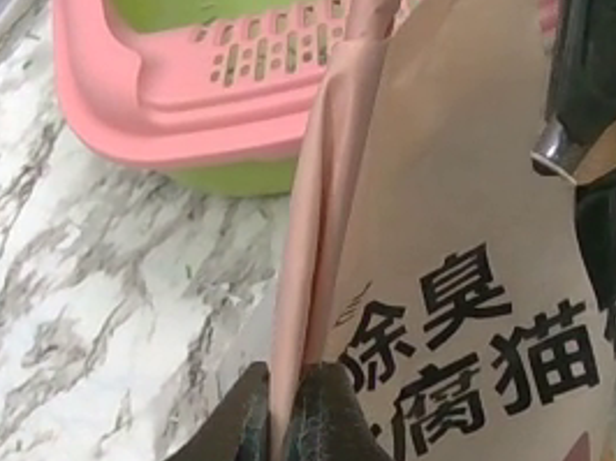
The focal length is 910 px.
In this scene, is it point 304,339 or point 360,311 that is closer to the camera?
point 304,339

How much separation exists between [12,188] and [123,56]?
0.547 ft

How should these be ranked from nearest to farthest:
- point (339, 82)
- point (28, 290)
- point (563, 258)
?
point (339, 82) < point (563, 258) < point (28, 290)

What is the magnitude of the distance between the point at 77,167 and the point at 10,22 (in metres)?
0.146

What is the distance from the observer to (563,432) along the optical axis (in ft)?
0.720

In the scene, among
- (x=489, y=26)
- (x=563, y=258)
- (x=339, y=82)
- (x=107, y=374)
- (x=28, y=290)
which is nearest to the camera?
(x=339, y=82)

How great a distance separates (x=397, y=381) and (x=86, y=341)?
0.909 feet

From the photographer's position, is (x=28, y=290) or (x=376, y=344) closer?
(x=376, y=344)

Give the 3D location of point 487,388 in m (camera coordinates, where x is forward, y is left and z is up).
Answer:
(0.210, -0.042, -0.037)

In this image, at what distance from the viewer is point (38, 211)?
1.630 ft

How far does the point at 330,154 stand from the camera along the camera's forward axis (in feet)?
0.424

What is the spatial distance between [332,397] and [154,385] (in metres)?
0.312

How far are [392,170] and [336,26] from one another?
20.0 cm

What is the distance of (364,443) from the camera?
104mm

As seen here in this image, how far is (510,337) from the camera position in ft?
0.681

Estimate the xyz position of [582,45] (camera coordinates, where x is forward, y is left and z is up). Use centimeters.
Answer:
(24.5, -7.4, 5.0)

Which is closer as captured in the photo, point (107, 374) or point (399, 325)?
point (399, 325)

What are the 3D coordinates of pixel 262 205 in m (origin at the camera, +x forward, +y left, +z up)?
(0.451, 0.022, 0.012)

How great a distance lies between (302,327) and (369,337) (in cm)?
6.5

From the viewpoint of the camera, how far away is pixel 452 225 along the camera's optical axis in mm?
192

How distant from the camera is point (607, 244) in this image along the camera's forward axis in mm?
213

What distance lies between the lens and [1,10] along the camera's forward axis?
0.598 meters

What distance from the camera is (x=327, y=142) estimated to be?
12.9cm
